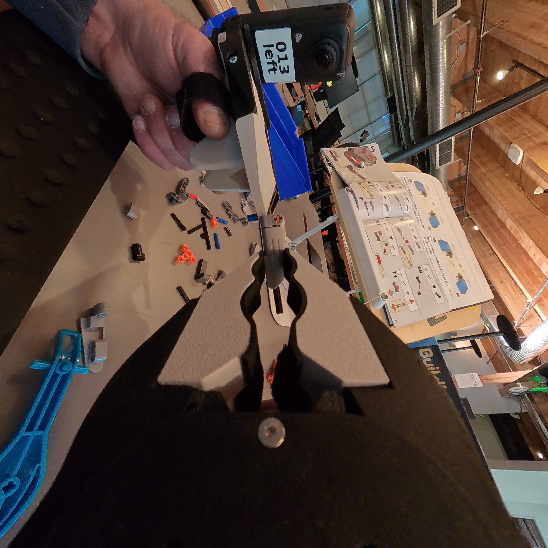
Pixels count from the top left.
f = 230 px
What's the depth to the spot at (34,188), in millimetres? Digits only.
148

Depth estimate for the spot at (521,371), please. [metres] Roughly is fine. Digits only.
4.54

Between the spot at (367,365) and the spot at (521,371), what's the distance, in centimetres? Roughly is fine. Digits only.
687

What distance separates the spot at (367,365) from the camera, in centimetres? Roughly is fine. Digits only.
7

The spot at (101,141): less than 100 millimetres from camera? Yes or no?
No.

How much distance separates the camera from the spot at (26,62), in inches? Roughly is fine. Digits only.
7

